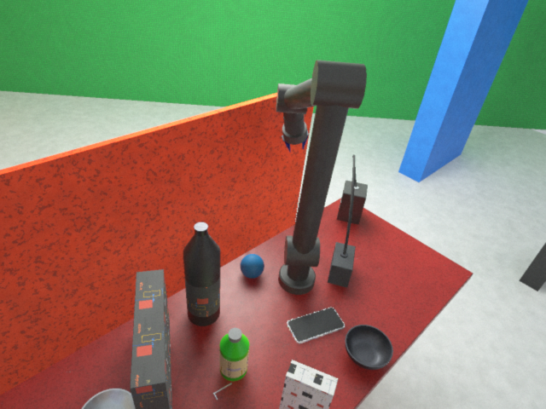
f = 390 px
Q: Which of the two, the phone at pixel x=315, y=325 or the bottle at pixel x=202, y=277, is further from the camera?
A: the phone
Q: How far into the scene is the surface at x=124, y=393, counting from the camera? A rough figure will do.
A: 842 mm
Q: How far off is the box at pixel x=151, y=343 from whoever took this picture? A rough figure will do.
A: 759 mm
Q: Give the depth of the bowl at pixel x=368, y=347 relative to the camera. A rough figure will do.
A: 1010 mm
